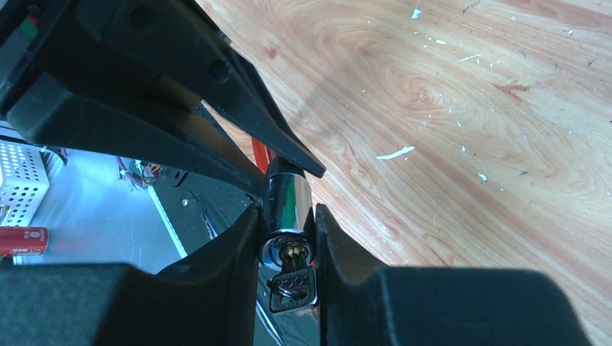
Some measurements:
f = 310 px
In this image, which is closer: the point at 105,172 or the point at 325,15?
[1] the point at 105,172 [2] the point at 325,15
[2] the point at 325,15
Which one is more distant from the lens: the point at 522,172 or the point at 411,124?
[1] the point at 522,172 [2] the point at 411,124
[2] the point at 411,124
Between the point at 325,15 and the point at 522,172, what's the distance?
[1] 0.437 m [2] 1.270 m [3] 0.745 m [4] 0.256 m
[4] 0.256 m
Give an estimate of the distance between the point at 86,82 and the point at 219,62.
[1] 0.045 m [2] 0.099 m
[1] 0.045 m
